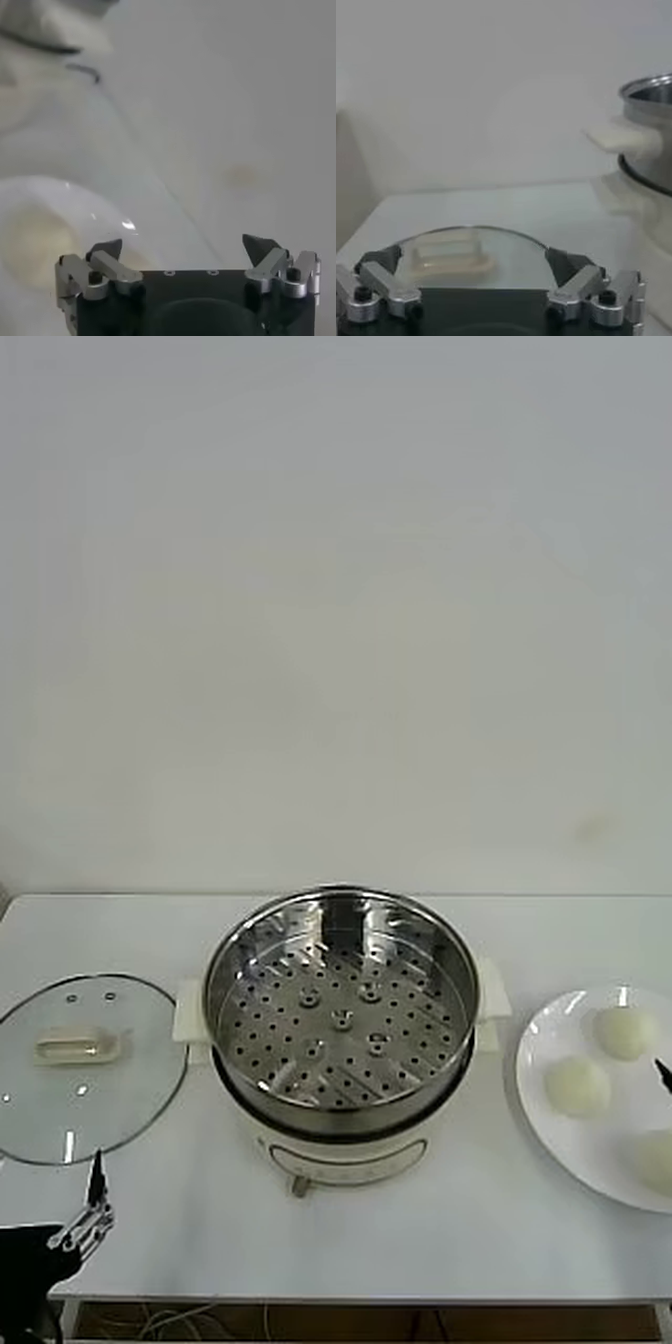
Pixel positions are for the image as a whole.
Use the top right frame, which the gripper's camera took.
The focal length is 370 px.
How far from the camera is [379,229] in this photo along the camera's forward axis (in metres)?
0.634

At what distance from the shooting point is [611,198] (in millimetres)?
363

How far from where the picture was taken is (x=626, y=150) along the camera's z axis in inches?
12.41

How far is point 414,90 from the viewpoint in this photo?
72.0 centimetres

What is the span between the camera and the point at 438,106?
2.388ft

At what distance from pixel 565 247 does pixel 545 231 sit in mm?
52

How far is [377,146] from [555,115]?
0.369m

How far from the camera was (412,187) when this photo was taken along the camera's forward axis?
0.780 m

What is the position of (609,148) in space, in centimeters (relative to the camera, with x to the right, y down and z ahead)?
(8.5, -1.6, 31.7)

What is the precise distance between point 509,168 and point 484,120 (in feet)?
0.360

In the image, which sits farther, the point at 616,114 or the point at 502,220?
the point at 616,114

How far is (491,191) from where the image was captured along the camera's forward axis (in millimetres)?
742

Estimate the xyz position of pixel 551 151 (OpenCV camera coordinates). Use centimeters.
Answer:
(9.1, -3.2, 74.2)

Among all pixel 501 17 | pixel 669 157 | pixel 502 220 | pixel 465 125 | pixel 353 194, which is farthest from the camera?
pixel 353 194

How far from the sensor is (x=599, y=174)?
0.748m

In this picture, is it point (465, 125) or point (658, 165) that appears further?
point (465, 125)

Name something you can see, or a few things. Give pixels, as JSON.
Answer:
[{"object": "glass cover", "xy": [458, 252]}]

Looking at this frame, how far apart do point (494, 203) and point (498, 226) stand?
0.276 feet
